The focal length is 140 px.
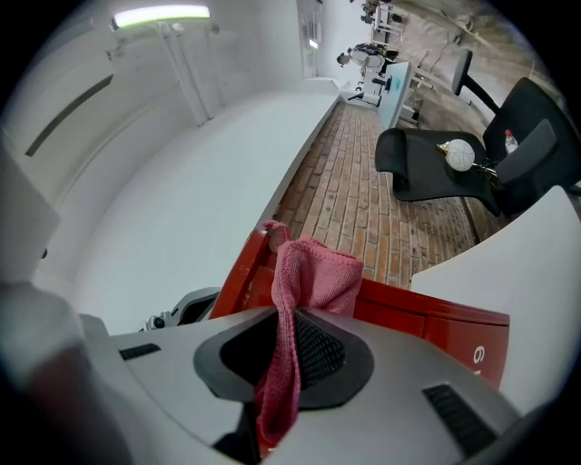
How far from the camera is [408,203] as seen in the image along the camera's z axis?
654 mm

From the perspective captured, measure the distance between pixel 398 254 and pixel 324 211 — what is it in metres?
0.414

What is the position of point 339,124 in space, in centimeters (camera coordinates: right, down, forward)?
(55.7, -124.2, 117.1)

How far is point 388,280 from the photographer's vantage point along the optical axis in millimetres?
489

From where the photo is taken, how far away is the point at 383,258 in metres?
0.532

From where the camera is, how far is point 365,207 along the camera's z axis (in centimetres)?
65.8

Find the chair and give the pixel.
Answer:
[472,153]

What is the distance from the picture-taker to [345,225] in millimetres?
618

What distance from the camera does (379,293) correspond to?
116 millimetres

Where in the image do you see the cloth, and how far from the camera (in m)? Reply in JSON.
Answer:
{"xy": [314, 272], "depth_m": 0.116}

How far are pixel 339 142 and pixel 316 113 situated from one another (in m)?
0.445

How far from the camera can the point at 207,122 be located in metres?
1.254

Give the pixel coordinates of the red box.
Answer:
(427, 312)

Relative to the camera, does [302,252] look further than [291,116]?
No

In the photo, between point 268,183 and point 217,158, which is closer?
point 268,183

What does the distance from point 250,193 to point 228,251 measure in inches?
10.41

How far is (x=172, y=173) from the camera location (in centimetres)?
74.2

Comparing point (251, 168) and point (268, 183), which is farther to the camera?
point (251, 168)

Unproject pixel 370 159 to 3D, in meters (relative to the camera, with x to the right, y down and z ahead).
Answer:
(0.629, -0.609, 0.855)

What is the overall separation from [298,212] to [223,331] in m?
0.637
